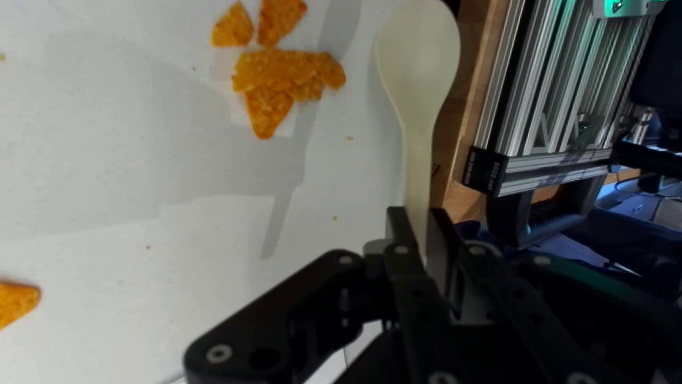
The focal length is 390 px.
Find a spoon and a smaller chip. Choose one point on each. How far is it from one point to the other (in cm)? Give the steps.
Spoon: pixel (417, 43), depth ≈ 17.3 cm
Smaller chip: pixel (268, 103), depth ≈ 16.6 cm
Gap in the image plane ≈ 7.0 cm
Depth gap = 17.3 − 16.6 = 0.7 cm
Total distance = √(gap in the image plane² + depth gap²) = √(7.0² + 0.7²) = 7.0 cm
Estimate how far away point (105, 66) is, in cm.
12.6
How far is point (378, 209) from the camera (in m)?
0.236
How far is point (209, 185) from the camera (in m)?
0.162
